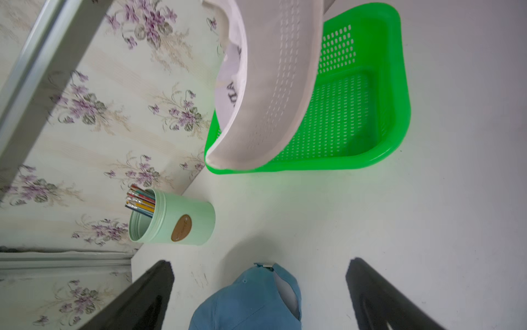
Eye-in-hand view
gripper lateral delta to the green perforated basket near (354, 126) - Right 6.9 inches
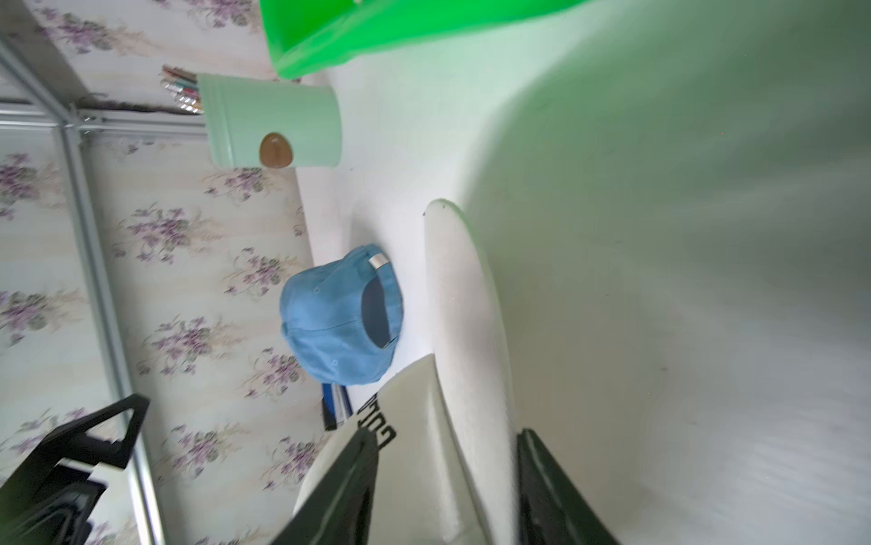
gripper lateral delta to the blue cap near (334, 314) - Left 4.6 inches
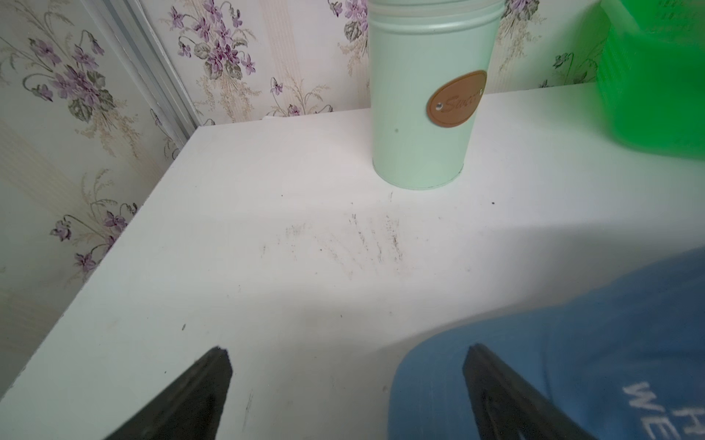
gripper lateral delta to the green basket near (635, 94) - Right 11.1 inches
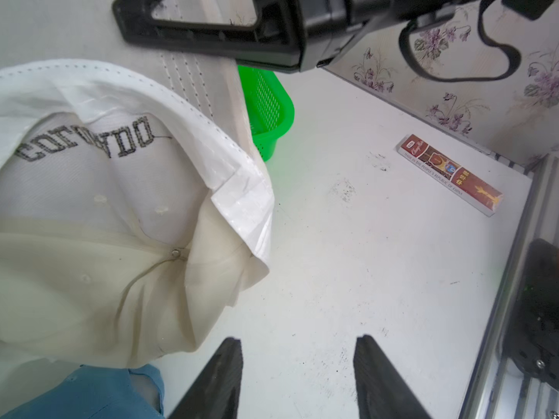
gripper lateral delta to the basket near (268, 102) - Left 2.1 inches
